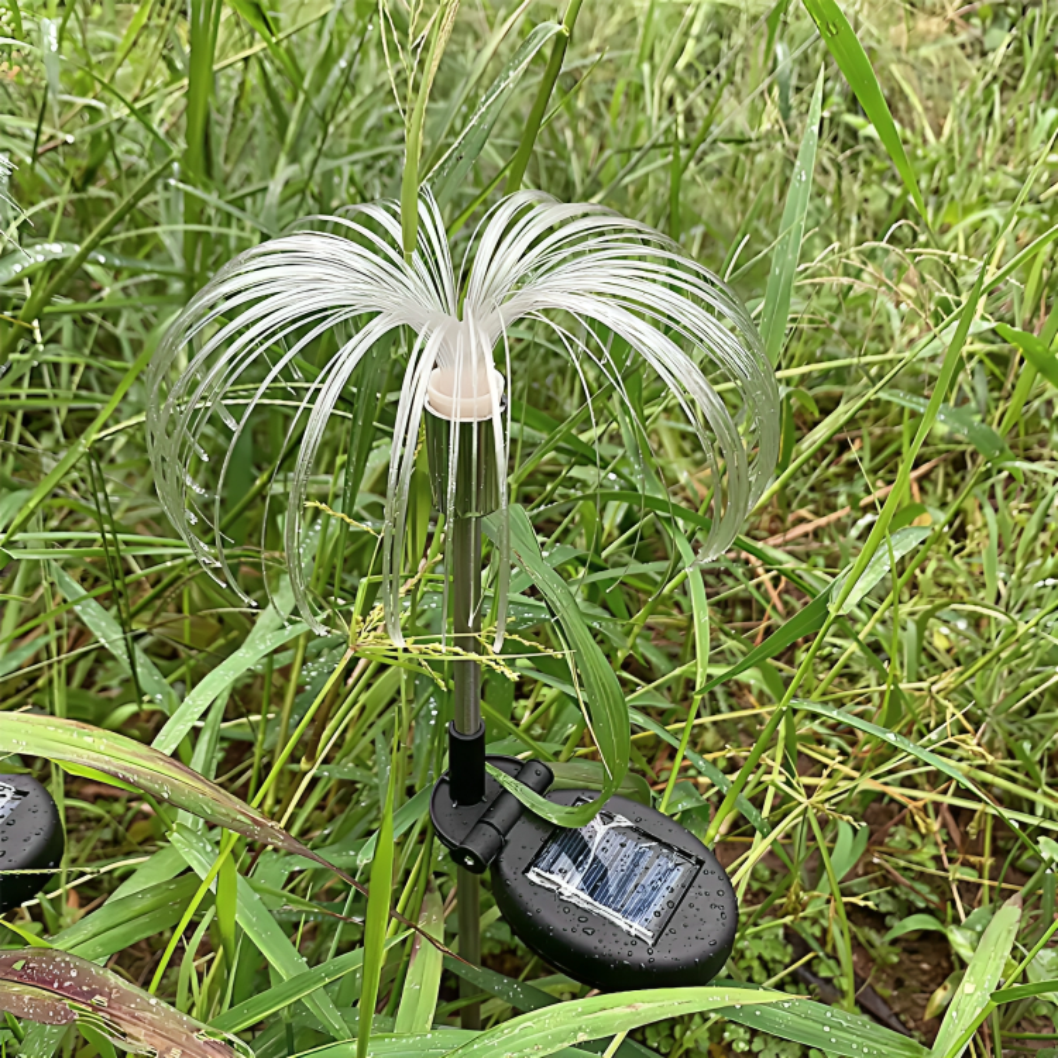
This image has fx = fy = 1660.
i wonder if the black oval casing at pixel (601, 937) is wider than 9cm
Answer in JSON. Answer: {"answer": false}
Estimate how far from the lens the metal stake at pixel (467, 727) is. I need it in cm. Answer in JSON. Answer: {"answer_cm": 57.6}
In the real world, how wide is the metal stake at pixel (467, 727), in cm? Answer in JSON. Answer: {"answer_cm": 0.9}
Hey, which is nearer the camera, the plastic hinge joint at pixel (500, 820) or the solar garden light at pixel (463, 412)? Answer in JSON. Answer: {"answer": "solar garden light"}
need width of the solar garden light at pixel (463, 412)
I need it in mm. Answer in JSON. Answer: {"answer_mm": 185}
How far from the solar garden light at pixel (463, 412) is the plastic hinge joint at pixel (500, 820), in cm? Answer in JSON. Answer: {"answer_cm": 16.7}
